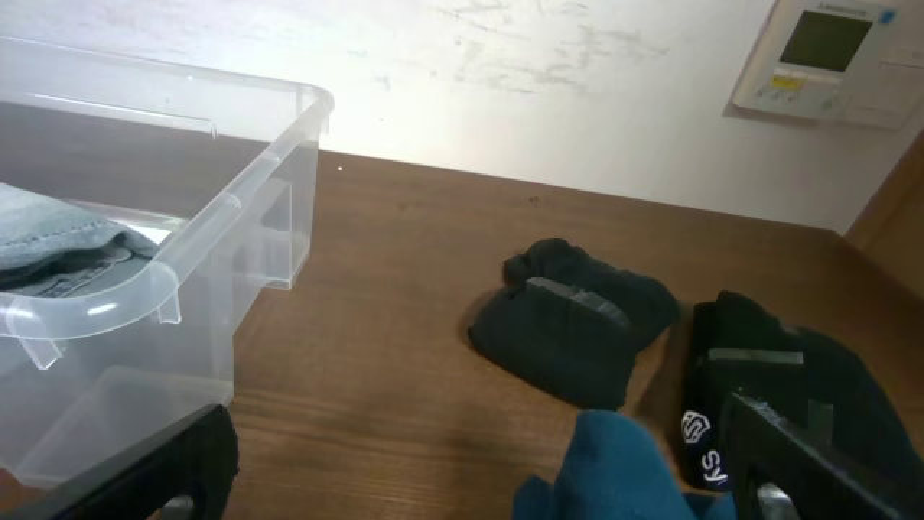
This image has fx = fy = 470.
In the plane at right angles to the fingers, the tool must move to align with the blue garment at <614, 483> by 52 millimeters right and 61 millimeters down.
Along the tool axis, the blue garment at <614, 483> sits beyond the tool tip by 39 millimeters.
